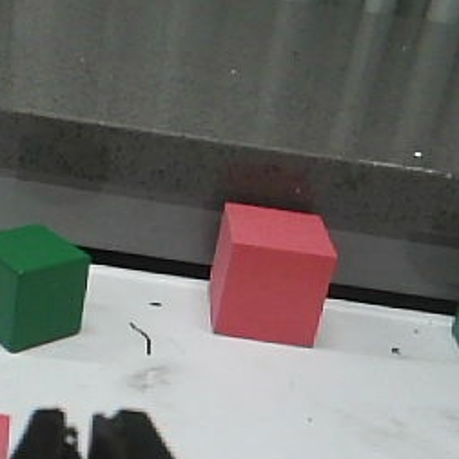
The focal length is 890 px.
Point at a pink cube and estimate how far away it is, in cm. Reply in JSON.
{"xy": [273, 267], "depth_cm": 50.4}
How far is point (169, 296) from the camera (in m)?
0.562
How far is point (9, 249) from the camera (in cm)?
47.8
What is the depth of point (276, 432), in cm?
44.6
